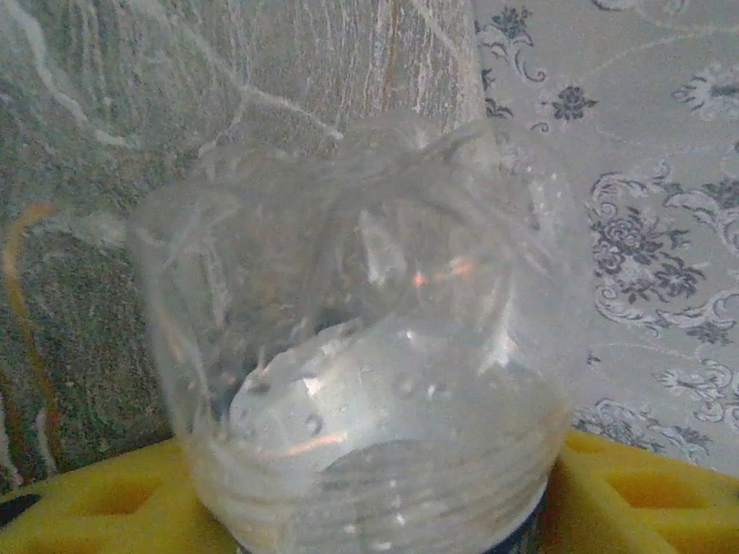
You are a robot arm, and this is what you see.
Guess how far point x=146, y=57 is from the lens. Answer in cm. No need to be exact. roughly 7 centimetres
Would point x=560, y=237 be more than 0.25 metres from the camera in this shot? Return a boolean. false
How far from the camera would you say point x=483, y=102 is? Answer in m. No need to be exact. roughly 0.15 metres
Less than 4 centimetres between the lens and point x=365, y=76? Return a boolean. false
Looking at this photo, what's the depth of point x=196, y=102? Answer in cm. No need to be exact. roughly 8 centimetres
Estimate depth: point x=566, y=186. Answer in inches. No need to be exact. roughly 6 inches
